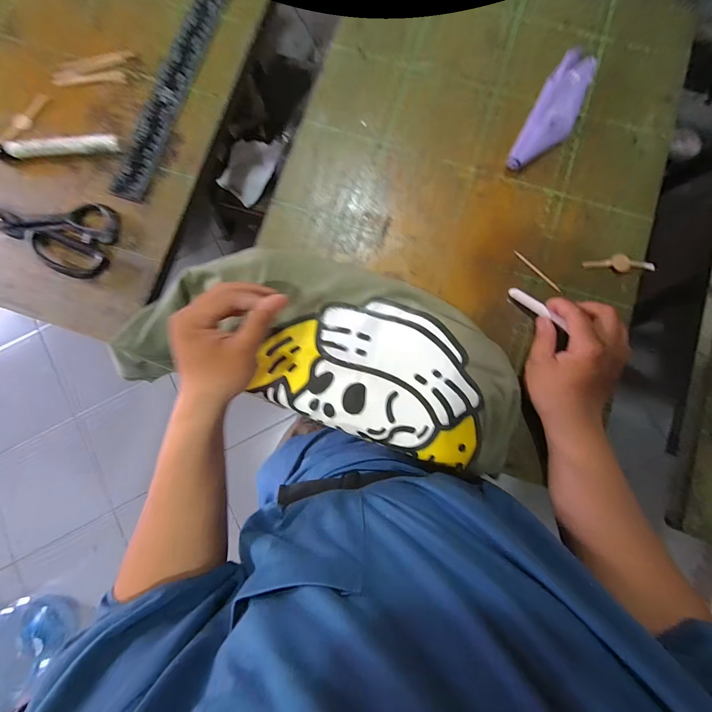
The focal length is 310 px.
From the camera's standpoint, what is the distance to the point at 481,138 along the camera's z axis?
1.155 ft

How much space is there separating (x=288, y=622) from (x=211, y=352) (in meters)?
0.173

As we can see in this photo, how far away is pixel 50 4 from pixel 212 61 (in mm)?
228

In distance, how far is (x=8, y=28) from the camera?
38.3 cm

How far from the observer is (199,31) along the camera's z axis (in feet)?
1.220

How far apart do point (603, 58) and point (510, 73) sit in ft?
0.372

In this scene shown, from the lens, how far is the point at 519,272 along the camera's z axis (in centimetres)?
33.0

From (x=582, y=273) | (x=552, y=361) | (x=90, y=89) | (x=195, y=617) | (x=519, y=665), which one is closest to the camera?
(x=519, y=665)

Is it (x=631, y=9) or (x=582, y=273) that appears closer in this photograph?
(x=582, y=273)

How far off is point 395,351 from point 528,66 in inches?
14.69

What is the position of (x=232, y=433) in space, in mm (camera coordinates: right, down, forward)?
(-459, 290, 1152)

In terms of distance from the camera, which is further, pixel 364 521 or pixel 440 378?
pixel 440 378

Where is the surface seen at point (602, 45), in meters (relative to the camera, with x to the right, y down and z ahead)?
(0.291, -0.366, 0.365)

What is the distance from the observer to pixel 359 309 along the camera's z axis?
32.2 centimetres

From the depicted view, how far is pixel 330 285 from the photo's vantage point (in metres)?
0.323

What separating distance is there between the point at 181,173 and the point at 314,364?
272 millimetres

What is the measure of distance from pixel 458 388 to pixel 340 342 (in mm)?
127

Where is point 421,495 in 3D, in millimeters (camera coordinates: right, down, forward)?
(56, 120, 267)

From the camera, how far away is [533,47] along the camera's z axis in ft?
1.204

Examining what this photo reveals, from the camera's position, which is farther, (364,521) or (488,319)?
(488,319)

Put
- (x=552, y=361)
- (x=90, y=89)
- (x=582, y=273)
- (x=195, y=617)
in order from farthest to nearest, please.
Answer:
1. (x=90, y=89)
2. (x=582, y=273)
3. (x=552, y=361)
4. (x=195, y=617)

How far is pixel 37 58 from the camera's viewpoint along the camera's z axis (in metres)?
0.376

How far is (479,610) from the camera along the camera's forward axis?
16.5 cm
